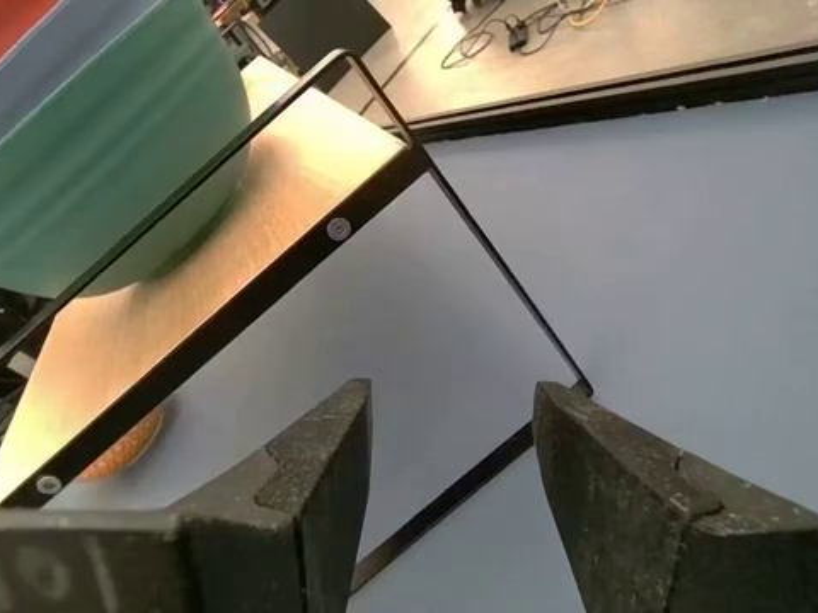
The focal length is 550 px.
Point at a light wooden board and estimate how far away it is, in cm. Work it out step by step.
Position in the image: (319, 152)
Opposite edges: (12, 420), (359, 118)
Size in pixels = sqrt((359 - 12)**2 + (420 - 118)**2) = 460 px
Actual size ~ 20.6 cm
Depth = focal length * actual size / size in pixels = 550 * 20.6 / 460 = 24.6 cm
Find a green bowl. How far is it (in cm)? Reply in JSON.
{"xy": [92, 160], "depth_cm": 18.3}
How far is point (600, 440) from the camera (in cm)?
7.8
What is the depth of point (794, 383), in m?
0.214
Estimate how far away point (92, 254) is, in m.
0.200
